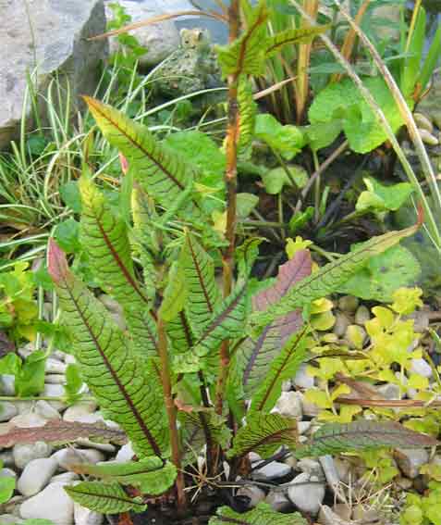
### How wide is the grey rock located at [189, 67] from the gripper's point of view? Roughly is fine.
0.11 m

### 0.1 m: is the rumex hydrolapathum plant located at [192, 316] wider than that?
yep

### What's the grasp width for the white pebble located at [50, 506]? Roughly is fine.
0.03 m

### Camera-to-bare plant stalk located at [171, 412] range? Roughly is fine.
0.80 m

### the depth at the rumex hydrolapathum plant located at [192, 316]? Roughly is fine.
0.80 m

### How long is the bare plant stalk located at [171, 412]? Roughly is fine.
0.15 m

